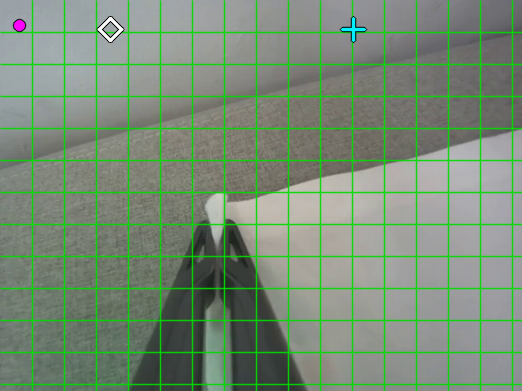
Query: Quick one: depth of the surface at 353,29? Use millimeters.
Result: 207 millimeters.
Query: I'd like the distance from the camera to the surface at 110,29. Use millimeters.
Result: 151 millimeters.
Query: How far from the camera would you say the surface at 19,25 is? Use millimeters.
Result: 129 millimeters.
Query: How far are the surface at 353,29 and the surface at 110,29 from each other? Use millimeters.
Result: 174 millimeters.
